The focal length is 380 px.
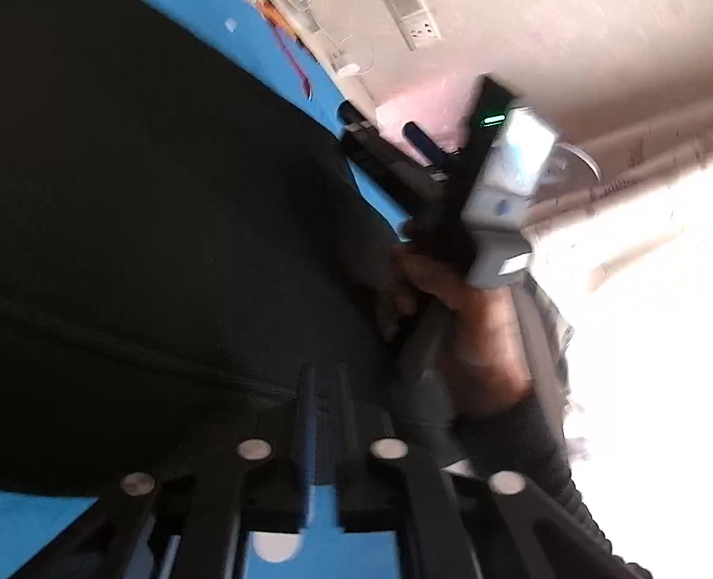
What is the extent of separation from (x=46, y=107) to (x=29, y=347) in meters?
0.085

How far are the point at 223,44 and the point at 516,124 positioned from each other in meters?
0.250

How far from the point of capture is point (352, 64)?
0.714 metres

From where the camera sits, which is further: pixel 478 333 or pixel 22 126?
pixel 478 333

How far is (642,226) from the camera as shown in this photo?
694 millimetres

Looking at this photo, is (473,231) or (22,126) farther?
(473,231)

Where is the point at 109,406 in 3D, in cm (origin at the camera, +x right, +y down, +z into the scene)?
(-7.1, 3.4, 8.9)

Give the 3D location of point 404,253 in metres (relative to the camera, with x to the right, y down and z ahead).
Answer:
(0.033, -0.025, 0.261)

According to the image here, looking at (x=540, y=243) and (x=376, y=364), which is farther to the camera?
(x=540, y=243)

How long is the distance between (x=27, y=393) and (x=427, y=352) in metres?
0.252

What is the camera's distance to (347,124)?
0.266 m

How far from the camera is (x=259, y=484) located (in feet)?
0.217

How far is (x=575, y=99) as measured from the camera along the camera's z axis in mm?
894

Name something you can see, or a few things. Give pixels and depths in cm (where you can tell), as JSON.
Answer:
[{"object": "socket plate", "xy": [414, 16], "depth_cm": 73.8}, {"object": "bright window", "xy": [692, 371]}, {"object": "black pants", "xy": [69, 224], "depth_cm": 9.4}]

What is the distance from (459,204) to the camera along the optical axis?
217 millimetres

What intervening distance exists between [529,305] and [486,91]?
535mm

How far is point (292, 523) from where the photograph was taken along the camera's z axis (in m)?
0.060

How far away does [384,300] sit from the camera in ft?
0.959
